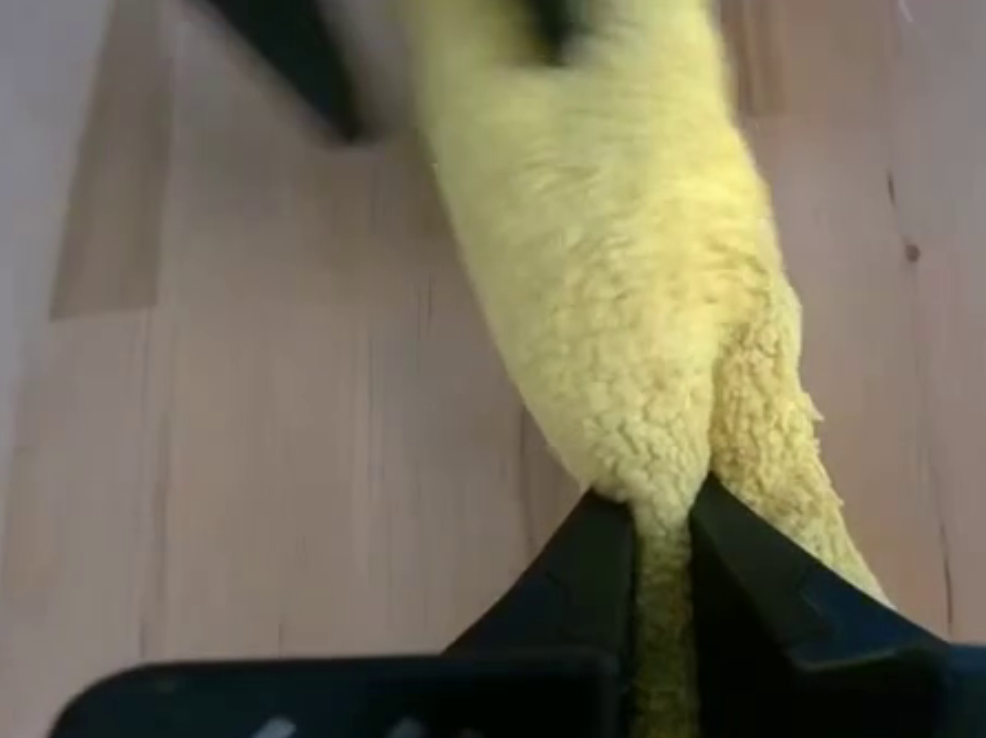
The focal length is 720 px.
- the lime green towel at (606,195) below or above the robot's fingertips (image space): above
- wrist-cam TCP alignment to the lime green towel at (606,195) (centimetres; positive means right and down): -0.7, -4.5
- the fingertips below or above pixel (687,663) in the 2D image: above
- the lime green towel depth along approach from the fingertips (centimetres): 1.1
